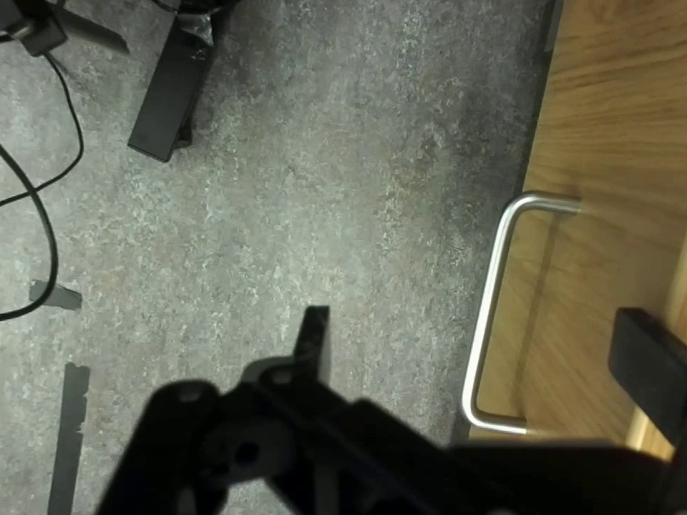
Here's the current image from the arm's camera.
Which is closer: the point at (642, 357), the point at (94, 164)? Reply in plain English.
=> The point at (642, 357), it seems.
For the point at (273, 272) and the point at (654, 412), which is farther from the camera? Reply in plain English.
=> Farther: the point at (273, 272)
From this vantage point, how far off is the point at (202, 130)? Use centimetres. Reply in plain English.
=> That's 96.7cm.
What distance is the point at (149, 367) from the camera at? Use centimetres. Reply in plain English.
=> Around 107.4cm.
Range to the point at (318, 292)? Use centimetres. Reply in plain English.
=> It's roughly 102.3cm from the lens.
